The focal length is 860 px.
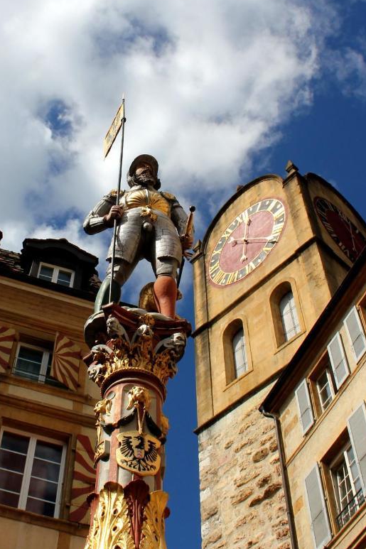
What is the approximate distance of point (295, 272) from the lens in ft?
89.5

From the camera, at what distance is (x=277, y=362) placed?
2455cm

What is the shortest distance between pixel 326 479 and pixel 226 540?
5206mm

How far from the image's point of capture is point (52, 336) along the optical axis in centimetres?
1438

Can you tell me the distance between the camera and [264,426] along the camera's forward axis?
21.8 meters

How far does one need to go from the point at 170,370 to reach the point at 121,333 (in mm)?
546

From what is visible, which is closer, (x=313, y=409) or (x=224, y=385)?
(x=313, y=409)

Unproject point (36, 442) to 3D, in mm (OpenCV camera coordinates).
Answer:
(-2092, 2397, 12318)

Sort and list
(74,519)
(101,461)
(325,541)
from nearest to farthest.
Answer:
(101,461), (74,519), (325,541)

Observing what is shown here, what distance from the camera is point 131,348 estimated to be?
7582mm

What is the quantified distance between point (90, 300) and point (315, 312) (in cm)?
1119

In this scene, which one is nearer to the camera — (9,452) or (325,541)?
(9,452)

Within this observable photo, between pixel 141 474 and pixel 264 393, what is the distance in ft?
56.6

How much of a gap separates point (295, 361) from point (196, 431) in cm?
737

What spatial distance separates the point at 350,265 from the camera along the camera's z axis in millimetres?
27952

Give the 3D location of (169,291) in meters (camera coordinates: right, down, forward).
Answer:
(-0.13, 0.17, 8.56)

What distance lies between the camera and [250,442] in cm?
2189

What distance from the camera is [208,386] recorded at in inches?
1054

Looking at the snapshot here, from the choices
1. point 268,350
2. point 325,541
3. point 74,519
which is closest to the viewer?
point 74,519

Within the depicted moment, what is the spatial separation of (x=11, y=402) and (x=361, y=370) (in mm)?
6119

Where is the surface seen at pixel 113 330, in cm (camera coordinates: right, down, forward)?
(-61, 49, 757)

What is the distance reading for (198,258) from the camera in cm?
3371

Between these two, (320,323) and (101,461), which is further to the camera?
(320,323)
